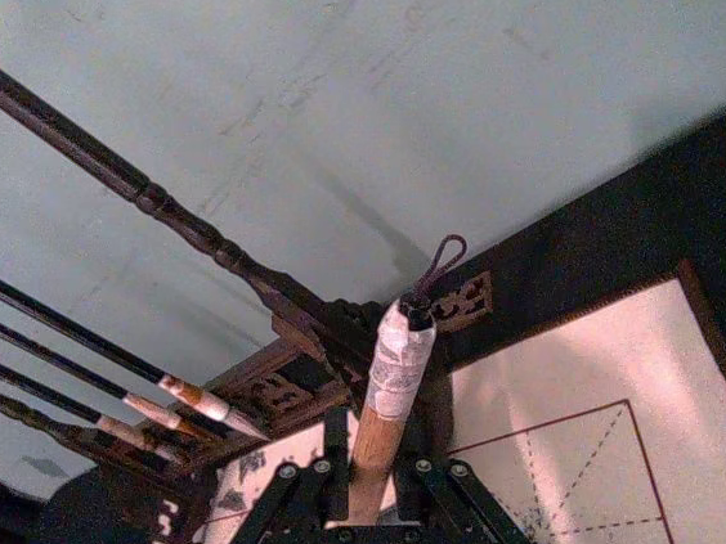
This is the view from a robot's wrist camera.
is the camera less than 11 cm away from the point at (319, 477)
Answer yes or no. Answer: no
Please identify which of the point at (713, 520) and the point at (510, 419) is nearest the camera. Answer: the point at (713, 520)
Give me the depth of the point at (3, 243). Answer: approx. 41.3 cm
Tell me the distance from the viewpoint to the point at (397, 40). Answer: approx. 27.1 cm
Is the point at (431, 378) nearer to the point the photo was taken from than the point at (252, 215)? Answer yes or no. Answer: yes
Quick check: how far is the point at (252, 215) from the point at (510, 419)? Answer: approx. 22.2 cm
